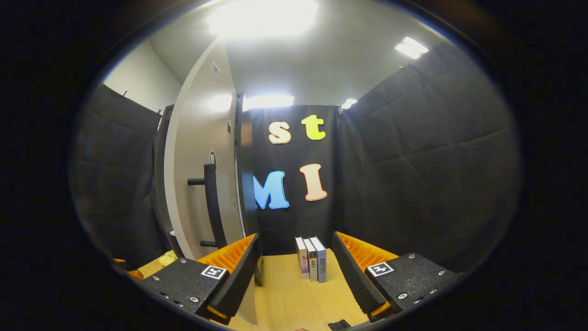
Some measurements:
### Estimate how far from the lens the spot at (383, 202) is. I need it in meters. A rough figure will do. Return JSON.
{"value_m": 0.70}

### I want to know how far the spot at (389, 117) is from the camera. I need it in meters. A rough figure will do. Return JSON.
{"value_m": 0.68}

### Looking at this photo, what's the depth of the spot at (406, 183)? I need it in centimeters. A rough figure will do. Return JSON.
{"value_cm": 57}

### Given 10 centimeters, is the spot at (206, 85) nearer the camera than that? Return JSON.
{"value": false}

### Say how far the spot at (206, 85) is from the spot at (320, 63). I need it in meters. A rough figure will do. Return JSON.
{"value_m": 2.06}

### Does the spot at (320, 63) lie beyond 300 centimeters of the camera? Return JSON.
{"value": false}

